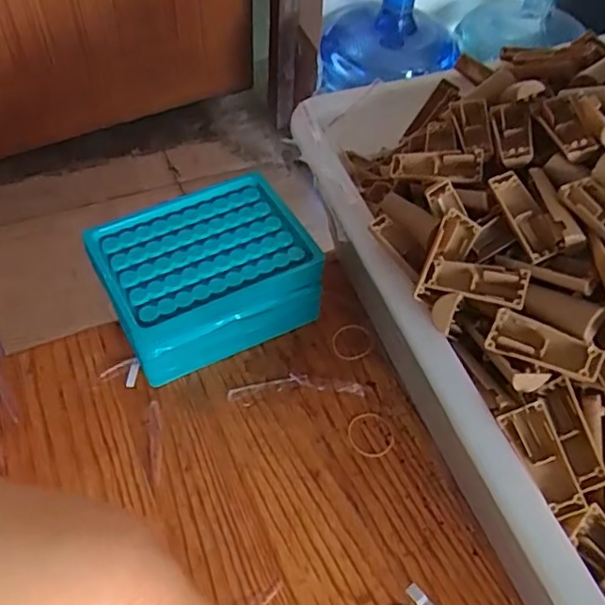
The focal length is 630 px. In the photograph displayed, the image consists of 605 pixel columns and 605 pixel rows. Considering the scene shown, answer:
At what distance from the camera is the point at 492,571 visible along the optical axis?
0.366 m

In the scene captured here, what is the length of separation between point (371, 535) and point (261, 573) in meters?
0.069

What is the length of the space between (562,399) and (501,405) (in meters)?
0.030

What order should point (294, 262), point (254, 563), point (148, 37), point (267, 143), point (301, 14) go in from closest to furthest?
point (254, 563) → point (294, 262) → point (301, 14) → point (148, 37) → point (267, 143)

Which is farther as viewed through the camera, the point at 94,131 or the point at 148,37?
the point at 94,131

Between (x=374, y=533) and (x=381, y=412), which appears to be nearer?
(x=374, y=533)

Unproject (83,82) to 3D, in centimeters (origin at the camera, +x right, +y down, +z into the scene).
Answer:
(-43.0, -43.2, 123.0)

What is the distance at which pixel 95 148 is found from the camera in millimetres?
1283

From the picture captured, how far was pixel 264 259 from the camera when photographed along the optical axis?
1.324 feet

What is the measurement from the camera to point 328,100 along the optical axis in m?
0.420

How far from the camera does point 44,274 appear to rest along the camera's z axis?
1.196 m

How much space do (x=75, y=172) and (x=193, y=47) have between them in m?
0.340

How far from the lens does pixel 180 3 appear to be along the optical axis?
44.95 inches

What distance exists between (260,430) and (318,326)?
0.302 feet

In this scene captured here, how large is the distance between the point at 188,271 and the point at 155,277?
0.021 meters

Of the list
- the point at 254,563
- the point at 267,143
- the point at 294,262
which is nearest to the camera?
the point at 254,563

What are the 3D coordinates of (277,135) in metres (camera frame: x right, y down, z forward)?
(-0.053, -0.349, 1.313)

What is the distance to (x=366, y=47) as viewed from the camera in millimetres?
1003

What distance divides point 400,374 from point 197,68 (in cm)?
102.5

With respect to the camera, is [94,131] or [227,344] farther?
[94,131]

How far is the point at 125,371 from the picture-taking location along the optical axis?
0.432 metres

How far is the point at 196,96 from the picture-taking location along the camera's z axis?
1329mm

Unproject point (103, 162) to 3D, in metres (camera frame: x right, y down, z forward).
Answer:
(-0.401, -0.282, 1.260)
